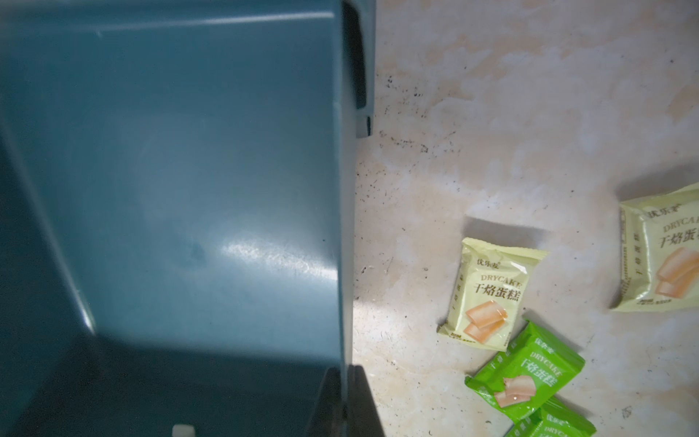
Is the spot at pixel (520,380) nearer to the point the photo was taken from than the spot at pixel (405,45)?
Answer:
no
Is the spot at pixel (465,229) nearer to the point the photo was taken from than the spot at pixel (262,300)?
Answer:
no
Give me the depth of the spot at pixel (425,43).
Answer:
16.3 centimeters
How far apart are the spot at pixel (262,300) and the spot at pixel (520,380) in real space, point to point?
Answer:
20.5 centimeters
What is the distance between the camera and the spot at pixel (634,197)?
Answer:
16.5 centimeters
